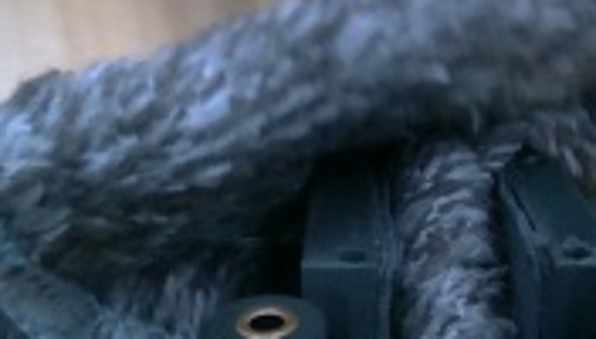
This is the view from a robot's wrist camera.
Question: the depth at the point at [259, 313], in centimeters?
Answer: 7.1 centimeters

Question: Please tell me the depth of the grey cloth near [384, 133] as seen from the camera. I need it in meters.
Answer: 0.090 meters

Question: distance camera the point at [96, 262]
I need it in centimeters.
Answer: 8.9 centimeters

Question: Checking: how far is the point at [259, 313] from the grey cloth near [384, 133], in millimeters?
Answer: 30 millimeters

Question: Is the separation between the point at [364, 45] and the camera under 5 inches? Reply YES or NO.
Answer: YES

